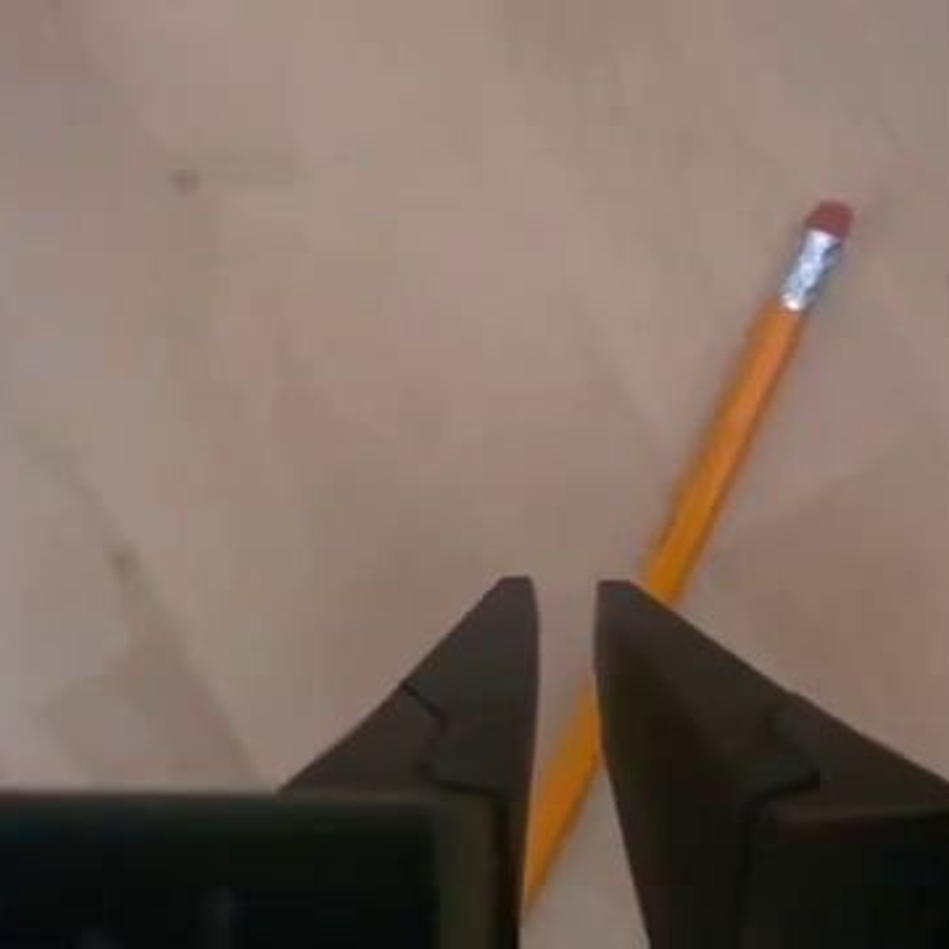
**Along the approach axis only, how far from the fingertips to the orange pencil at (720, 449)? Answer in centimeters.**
Close to 4.7 cm.

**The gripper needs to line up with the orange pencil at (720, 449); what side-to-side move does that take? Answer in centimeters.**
Close to 3.2 cm right.

